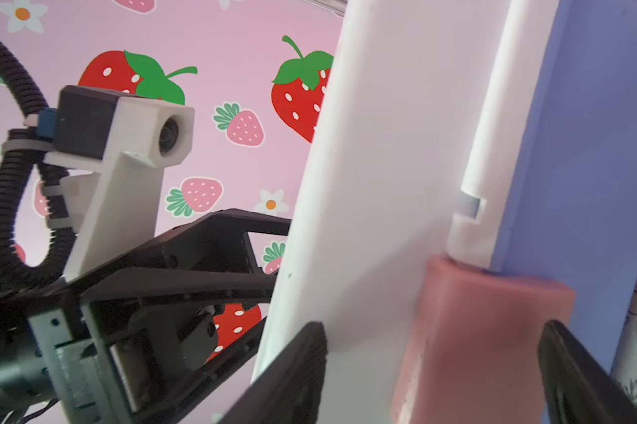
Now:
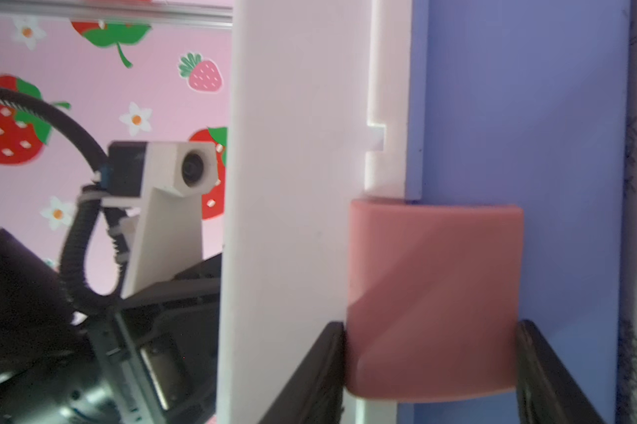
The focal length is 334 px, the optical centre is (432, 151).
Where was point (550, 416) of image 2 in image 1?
on the gripper
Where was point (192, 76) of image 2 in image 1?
out of view
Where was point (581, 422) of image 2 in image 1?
on the gripper
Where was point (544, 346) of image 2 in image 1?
on the gripper
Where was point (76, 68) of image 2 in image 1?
out of view
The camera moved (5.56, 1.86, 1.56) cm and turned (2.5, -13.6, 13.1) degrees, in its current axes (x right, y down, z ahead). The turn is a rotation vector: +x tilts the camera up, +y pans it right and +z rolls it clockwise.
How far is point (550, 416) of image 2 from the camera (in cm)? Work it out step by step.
Match in image 1: it moves with the camera, so can't triangulate
Depth ≈ 6.6 cm
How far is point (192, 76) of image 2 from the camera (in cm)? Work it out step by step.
Match in image 1: out of view, so can't triangulate
Depth ≈ 69.1 cm
